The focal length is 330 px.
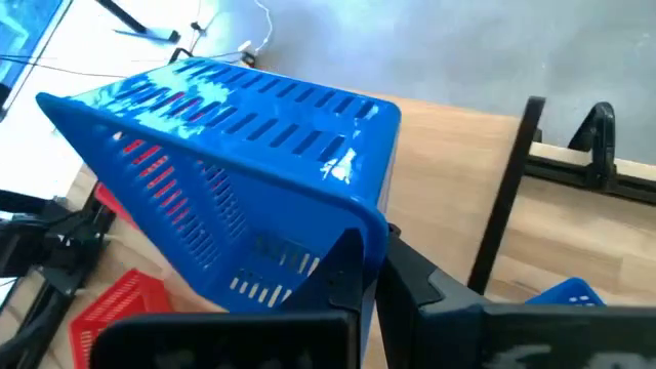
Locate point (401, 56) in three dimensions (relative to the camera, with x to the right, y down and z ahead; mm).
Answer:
(311, -587, 1510)

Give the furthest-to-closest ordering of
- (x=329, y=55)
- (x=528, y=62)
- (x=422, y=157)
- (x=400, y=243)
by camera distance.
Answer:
(x=329, y=55) → (x=528, y=62) → (x=422, y=157) → (x=400, y=243)

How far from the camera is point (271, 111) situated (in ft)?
0.38

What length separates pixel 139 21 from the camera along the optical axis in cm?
216.4

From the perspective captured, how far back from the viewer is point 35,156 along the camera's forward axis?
84.80 inches

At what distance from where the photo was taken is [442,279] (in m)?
0.07

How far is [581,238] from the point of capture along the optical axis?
0.35 metres

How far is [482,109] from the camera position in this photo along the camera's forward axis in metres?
1.29

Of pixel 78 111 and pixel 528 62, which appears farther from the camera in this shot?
pixel 528 62

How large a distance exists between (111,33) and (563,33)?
2.68 metres

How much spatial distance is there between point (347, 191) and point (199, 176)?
0.403 feet

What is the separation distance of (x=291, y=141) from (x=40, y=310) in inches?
30.84

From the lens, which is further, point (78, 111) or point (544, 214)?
point (544, 214)

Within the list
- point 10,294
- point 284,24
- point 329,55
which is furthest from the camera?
point 284,24

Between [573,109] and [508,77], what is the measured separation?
257mm

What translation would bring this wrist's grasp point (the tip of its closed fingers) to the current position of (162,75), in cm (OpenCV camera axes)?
(-7.9, -6.3, 2.4)

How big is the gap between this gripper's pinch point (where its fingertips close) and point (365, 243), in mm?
19

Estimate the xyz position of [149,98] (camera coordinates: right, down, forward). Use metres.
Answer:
(-0.063, -0.030, 0.114)

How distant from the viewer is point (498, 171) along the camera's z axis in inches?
10.36

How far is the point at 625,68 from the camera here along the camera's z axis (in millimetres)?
1155

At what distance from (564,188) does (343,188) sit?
0.39m

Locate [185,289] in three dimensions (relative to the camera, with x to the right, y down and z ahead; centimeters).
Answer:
(-23.5, 16.4, 52.5)

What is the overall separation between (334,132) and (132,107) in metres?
0.07

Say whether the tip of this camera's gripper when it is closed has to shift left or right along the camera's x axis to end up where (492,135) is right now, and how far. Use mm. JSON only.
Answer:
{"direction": "right", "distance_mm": 121}

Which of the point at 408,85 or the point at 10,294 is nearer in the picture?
the point at 10,294

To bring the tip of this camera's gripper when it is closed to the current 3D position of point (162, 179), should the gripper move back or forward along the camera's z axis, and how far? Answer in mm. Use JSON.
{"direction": "forward", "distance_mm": 50}

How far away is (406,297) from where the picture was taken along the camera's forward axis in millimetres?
66
